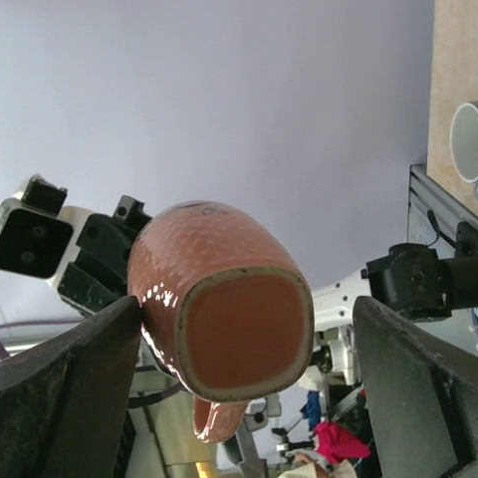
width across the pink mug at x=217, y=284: 5.1 centimeters
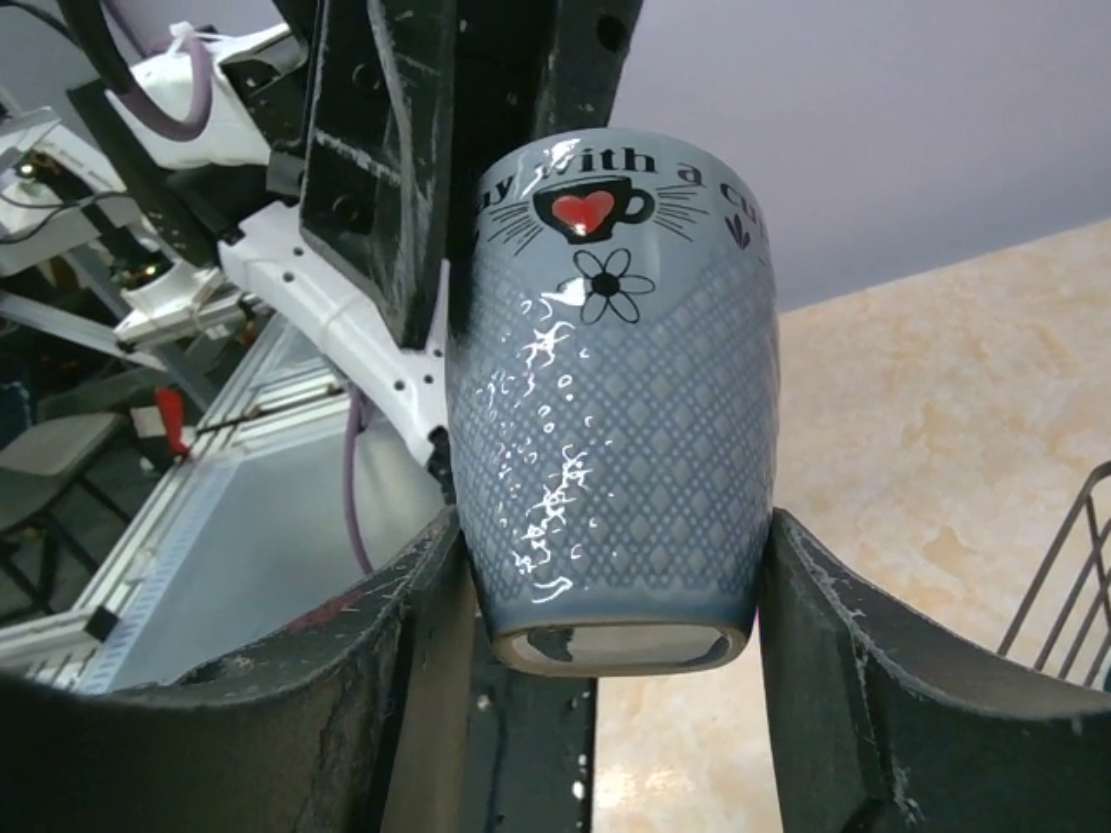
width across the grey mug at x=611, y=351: 5.7 centimeters
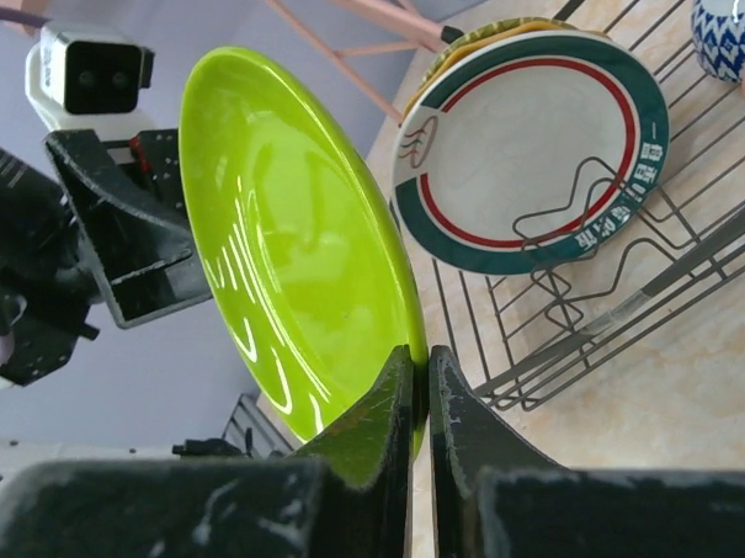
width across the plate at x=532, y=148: 19.5 centimeters
